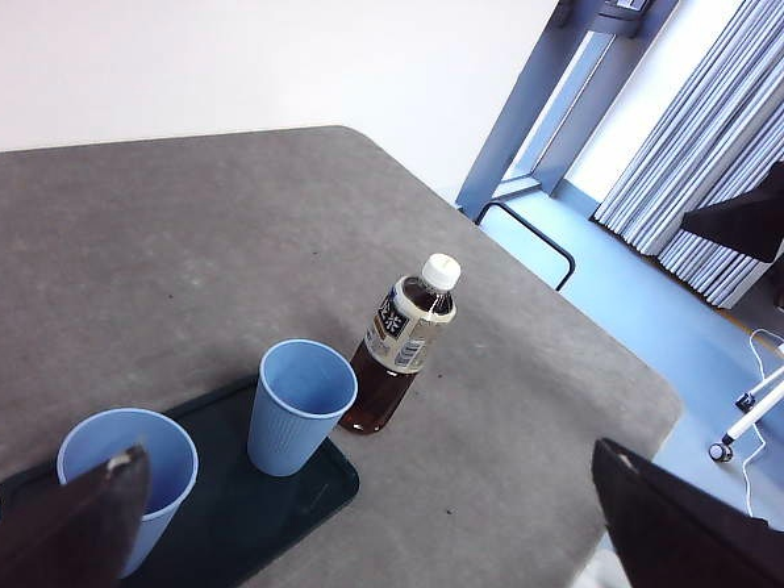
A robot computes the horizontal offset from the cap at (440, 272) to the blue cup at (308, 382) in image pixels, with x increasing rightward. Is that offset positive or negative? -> Negative
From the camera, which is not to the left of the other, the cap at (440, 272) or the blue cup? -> The cap
